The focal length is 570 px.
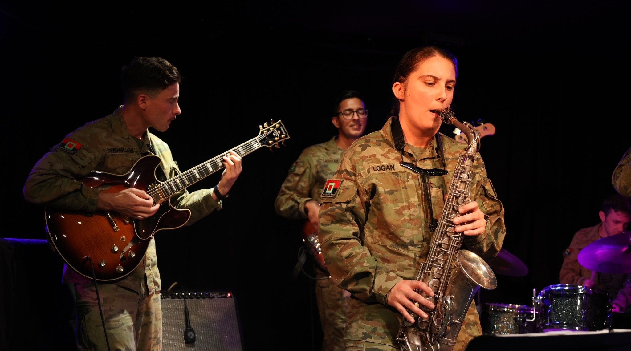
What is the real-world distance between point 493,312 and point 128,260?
163 inches

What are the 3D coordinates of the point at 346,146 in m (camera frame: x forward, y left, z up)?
(5.81, -0.32, 0.30)

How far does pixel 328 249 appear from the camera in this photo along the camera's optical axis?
8.65ft

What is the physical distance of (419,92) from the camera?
284 cm

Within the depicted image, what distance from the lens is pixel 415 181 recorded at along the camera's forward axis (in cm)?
278

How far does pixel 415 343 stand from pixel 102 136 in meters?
2.40

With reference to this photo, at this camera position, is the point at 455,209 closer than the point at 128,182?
Yes

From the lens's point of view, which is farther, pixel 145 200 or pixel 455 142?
pixel 145 200

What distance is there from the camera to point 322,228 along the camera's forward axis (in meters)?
2.68

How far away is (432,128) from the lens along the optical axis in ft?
9.40

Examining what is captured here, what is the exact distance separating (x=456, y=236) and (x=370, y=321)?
1.84ft

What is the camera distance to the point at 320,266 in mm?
5258

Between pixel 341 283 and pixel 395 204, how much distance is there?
1.48 ft

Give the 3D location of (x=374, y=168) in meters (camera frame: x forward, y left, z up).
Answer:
(2.75, -0.28, 0.04)

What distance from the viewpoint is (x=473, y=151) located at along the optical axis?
2.83 metres

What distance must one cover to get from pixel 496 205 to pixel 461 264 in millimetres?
478

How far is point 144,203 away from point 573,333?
266 centimetres

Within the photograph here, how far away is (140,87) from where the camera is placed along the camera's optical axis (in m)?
3.90

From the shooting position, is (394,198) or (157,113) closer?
(394,198)

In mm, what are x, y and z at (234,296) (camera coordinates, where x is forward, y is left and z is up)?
(5117, 730, -1093)

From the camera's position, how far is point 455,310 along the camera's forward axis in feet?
8.36
